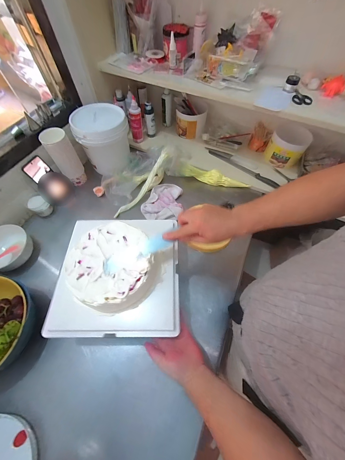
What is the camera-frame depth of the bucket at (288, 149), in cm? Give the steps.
Edge pixels: (302, 126), (273, 166)
Physical span across the view ≈ 21.2 cm
Span in the image = √((302 - 273)² + (166 - 126)²) = 49 px
Focal length ≈ 180 px
Depth = focal length × physical span / span in the image = 180 × 21.2 / 49 = 77.9 cm
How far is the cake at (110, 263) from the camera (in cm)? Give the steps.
Edge pixels: (135, 227), (81, 302)
Physical span across the view ≈ 20.6 cm
Span in the image = √((135 - 81)² + (302 - 227)²) = 92 px
Depth = focal length × physical span / span in the image = 180 × 20.6 / 92 = 40.3 cm
